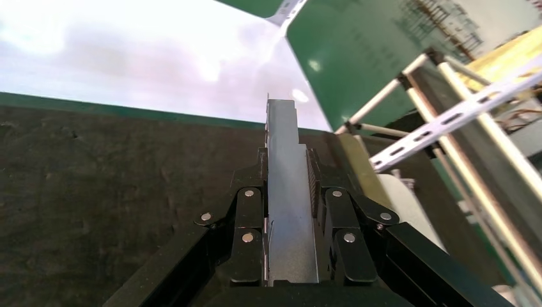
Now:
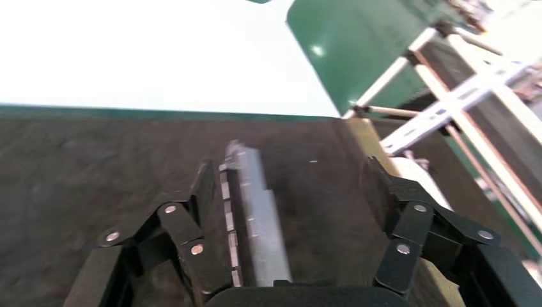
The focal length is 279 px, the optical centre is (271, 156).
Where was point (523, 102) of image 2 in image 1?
[504, 131]
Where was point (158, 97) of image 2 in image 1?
[160, 99]
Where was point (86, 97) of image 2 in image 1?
[92, 94]
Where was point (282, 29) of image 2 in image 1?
[281, 44]
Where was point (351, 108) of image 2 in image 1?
[344, 124]
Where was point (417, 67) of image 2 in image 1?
[409, 90]
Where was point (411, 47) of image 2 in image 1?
[404, 71]
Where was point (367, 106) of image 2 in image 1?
[359, 123]
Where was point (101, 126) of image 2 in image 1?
[111, 122]
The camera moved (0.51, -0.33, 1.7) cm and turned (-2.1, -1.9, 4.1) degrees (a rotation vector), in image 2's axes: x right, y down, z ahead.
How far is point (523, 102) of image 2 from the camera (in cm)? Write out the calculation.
In image 1: (504, 131)
Lens distortion: small
Corrected for the turn = (504, 131) rotated by (2.1, 1.9, -4.1) degrees = (519, 102)
Disparity in x = 519 - 523 = -4 px, too small to triangulate
Depth by eye: about 88.0 cm
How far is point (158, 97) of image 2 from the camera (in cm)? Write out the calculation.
In image 1: (160, 99)
Lens distortion: small
Corrected for the turn = (160, 99) rotated by (2.1, 1.9, -4.1) degrees = (166, 97)
Disparity in x = 166 - 158 = 8 px, too small to triangulate
Depth by eye: about 39.5 cm
